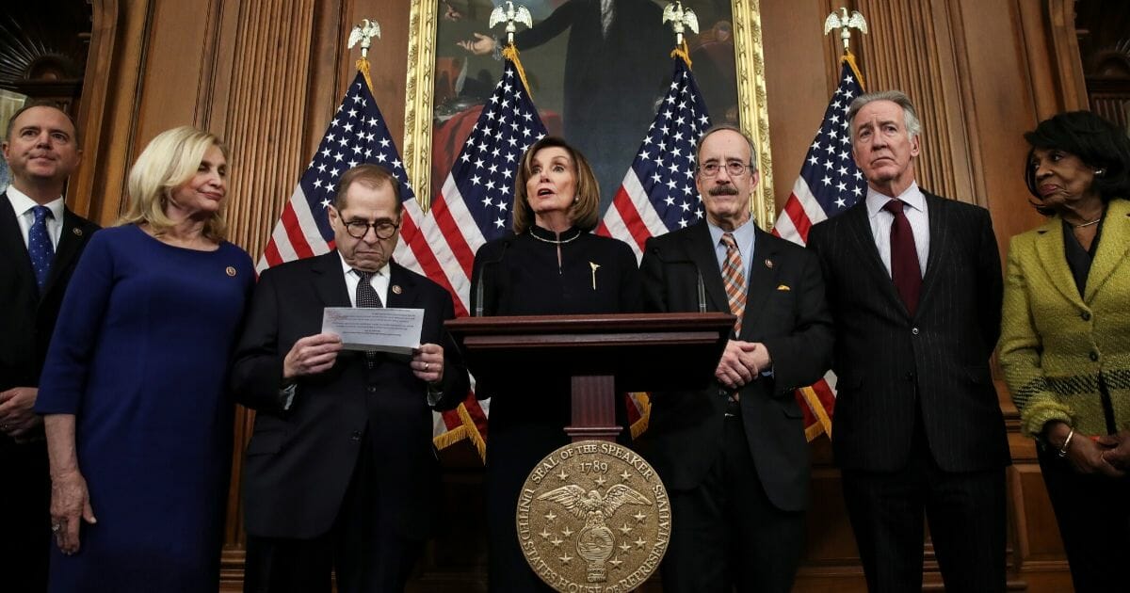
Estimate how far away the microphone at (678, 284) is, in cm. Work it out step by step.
Edges: (663, 250), (663, 312)
Real size across the line of sight: about 16.0 cm
Size in pixels = 312 - 250 = 62 px
Focal length: about 840 px
Depth = focal length * real size / size in pixels = 840 * 16.0 / 62 = 216.8 cm
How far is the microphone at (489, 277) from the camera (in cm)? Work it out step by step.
Edges: (493, 239), (480, 317)
Real size across the line of sight: about 21.6 cm
Size in pixels = sqrt((493 - 480)^2 + (317 - 239)^2) = 79 px
Depth = focal length * real size / size in pixels = 840 * 21.6 / 79 = 229.7 cm
